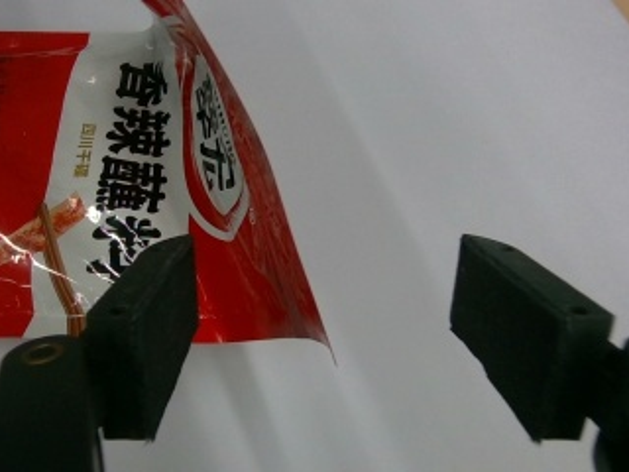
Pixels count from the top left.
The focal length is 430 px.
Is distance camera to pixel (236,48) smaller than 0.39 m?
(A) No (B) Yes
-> B
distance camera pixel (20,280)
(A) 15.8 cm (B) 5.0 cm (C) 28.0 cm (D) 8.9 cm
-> A
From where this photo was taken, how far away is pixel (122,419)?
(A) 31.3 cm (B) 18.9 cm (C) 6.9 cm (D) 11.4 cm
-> C
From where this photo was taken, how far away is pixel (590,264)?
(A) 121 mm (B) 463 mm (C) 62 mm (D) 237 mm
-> D
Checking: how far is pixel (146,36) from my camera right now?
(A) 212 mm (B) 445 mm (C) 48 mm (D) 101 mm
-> A
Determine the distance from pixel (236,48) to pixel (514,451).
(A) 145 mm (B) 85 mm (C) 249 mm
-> C
